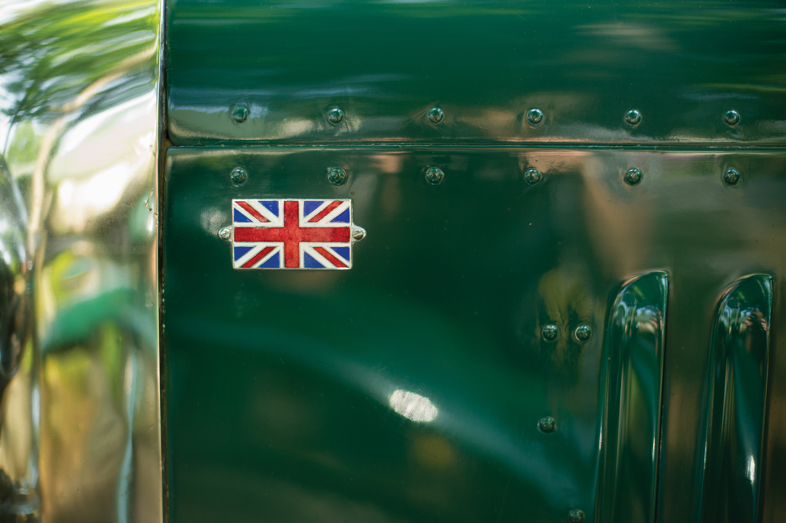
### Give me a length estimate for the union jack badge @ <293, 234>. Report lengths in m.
0.057 m

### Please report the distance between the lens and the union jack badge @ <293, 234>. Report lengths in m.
0.291 m

